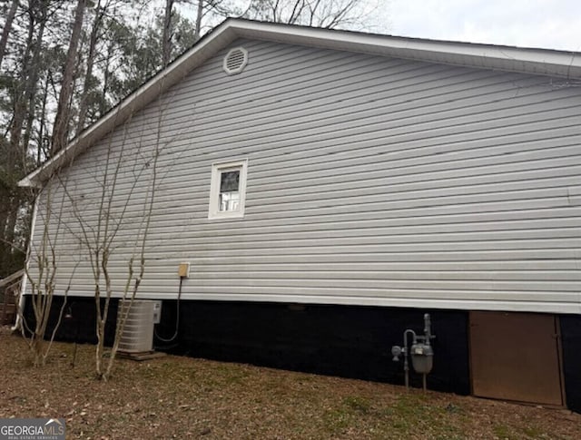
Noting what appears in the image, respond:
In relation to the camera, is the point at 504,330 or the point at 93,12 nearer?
the point at 504,330

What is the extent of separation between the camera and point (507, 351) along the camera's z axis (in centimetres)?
476

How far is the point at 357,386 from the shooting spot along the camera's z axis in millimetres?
5164

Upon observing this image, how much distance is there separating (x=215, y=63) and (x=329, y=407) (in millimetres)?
6590

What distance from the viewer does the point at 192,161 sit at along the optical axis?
303 inches

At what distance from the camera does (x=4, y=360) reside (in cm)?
621

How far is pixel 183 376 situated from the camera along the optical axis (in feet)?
18.1

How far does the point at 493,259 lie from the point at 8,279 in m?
10.5

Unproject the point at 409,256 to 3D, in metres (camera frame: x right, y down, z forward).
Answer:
(1.60, 0.49, 5.39)

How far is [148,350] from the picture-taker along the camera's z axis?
22.0 ft

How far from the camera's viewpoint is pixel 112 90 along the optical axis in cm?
1600

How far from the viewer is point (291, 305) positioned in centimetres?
615

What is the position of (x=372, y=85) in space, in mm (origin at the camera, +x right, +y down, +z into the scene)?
(1274, -2084, 6238)

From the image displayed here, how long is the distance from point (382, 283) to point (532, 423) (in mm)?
2215

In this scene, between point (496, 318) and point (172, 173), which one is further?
point (172, 173)

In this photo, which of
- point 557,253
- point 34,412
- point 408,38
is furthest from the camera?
point 408,38

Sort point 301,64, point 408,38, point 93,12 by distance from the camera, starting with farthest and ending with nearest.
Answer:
point 93,12 > point 301,64 > point 408,38

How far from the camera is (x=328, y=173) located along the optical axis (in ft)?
20.6

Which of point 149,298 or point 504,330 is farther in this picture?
point 149,298

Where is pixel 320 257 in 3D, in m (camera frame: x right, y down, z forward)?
(0.46, 0.56, 6.02)

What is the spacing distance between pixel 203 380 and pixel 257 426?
1.86m

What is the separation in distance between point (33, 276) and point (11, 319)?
2849mm

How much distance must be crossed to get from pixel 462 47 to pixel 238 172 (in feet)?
13.1
